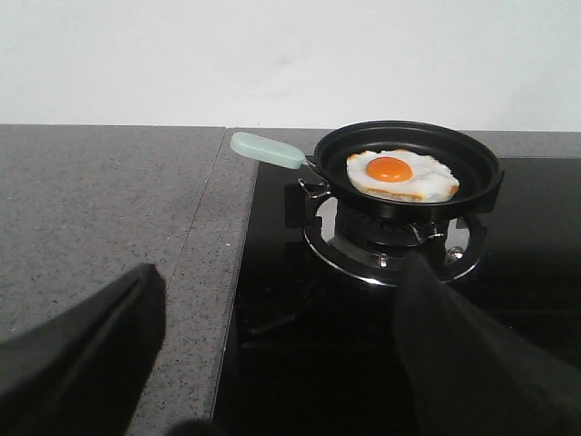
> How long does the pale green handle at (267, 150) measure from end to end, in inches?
2.5 in
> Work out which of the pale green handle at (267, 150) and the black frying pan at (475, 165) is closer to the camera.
the pale green handle
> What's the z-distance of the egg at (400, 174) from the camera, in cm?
41.1 cm
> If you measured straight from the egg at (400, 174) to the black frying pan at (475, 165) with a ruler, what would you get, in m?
0.080 m
